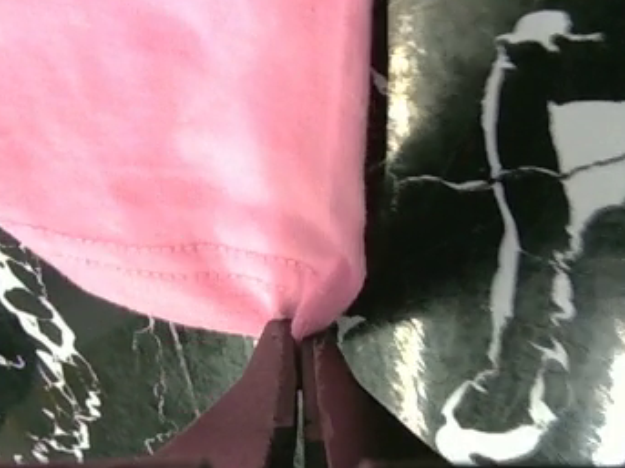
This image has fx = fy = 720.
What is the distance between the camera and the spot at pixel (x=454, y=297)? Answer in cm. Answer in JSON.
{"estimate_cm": 12.9}
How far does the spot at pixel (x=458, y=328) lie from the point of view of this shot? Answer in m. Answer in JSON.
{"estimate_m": 0.133}
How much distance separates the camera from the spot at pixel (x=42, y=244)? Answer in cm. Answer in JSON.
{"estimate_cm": 15.5}
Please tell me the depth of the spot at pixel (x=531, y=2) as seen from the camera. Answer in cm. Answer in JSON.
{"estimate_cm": 9.3}
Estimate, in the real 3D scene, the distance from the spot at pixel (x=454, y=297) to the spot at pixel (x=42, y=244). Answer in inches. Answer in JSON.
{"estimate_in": 3.5}
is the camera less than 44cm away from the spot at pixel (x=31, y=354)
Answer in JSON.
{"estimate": true}
